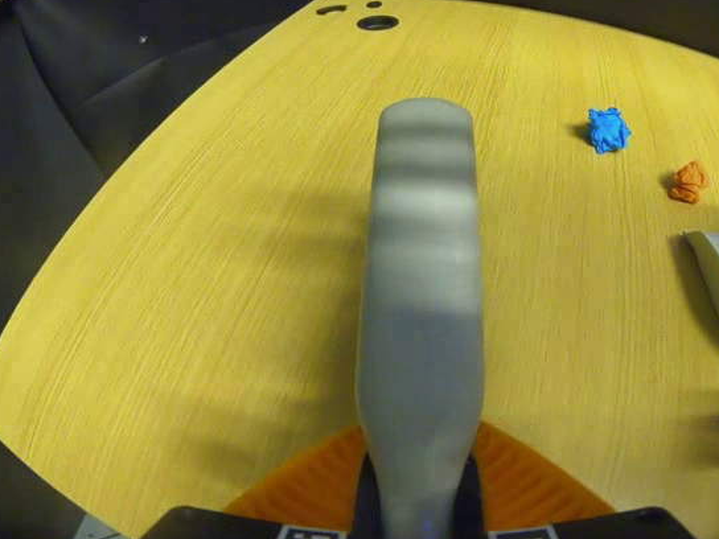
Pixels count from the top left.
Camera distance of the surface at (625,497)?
It's about 6.4 inches away.
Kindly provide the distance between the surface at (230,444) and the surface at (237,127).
Looks like 11.6 inches.
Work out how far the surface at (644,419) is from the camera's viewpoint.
Around 7.3 inches.
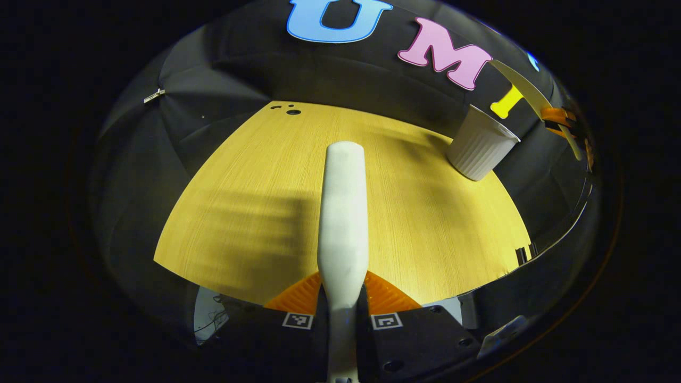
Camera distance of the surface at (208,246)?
It's about 8.3 inches away.
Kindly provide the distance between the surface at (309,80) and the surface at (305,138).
Looks like 14.3 inches.
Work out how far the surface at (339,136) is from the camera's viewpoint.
Around 19.9 inches.
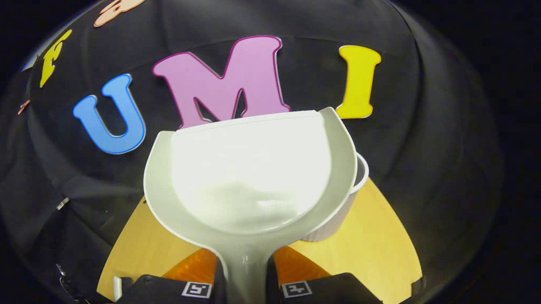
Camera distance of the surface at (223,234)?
It's about 5.2 inches away.
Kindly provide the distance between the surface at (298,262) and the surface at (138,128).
Looks like 15.6 inches.
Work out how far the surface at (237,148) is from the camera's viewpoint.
Around 7.2 inches.
